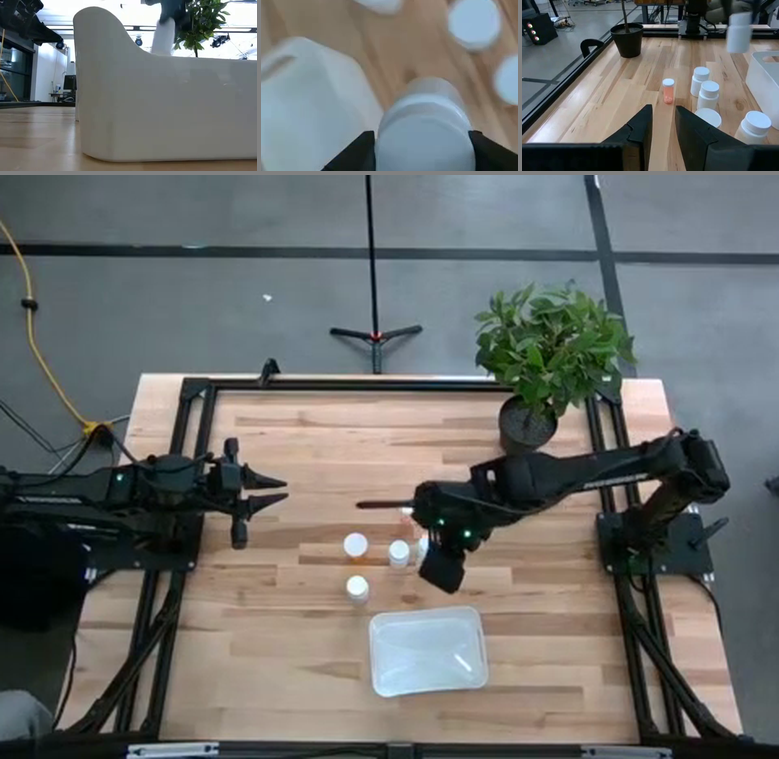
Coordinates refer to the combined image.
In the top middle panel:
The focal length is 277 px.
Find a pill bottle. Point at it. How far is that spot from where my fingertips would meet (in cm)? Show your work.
Where the fingertips would meet: pixel (424, 142), depth ≈ 10.9 cm
Pill bottle: pixel (425, 141), depth ≈ 9.2 cm
Forward = object depth − fingertip depth = 9.2 − 10.9 = -1.7 cm
Right of the fingertips ≈ -0.1 cm
Down from the fingertips ≈ -0.3 cm
Total distance = √(forward² + right² + down²) = √((-1.7)² + (-0.1)² + (-0.3)²) = 1.7 cm
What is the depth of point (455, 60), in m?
0.277
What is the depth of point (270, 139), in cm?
31.7
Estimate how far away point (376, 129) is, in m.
0.258
